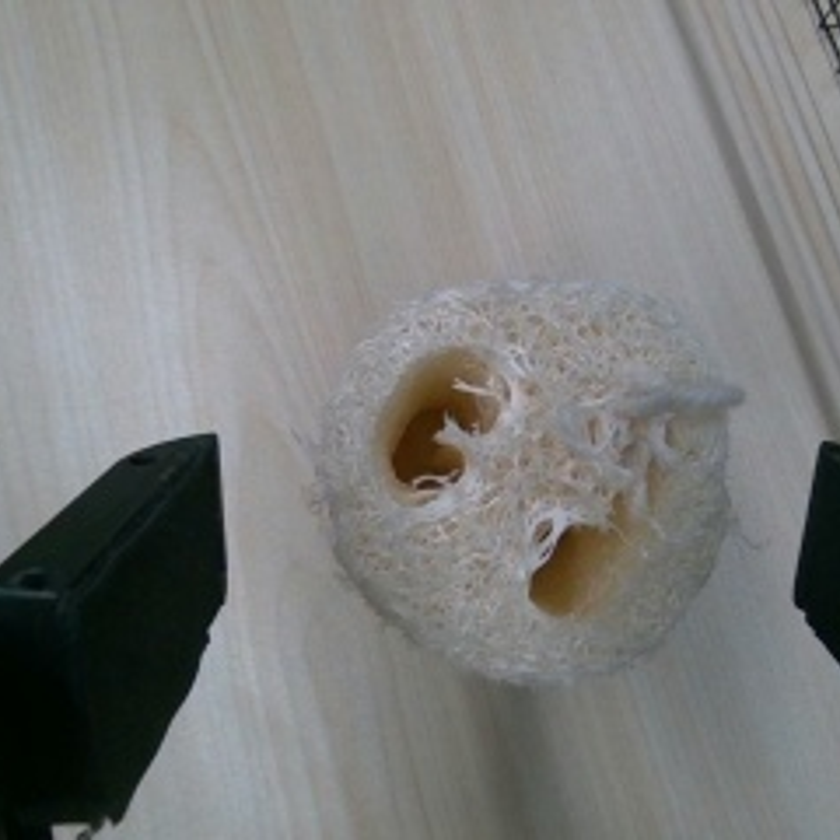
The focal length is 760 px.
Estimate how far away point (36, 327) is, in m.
0.193
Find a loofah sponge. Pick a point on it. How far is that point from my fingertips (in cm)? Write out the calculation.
Where the fingertips would meet: at (496, 464), depth ~ 11.2 cm
Loofah sponge: at (523, 446), depth ~ 11.1 cm
Forward = object depth - fingertip depth = 11.1 - 11.2 = -0.1 cm
Right of the fingertips ~ 0.4 cm
Down from the fingertips ~ -0.3 cm
Total distance = sqrt(forward**2 + right**2 + down**2) = sqrt((-0.1)**2 + 0.4**2 + (-0.3)**2) = 0.5 cm
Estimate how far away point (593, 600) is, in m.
0.108
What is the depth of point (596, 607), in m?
0.107
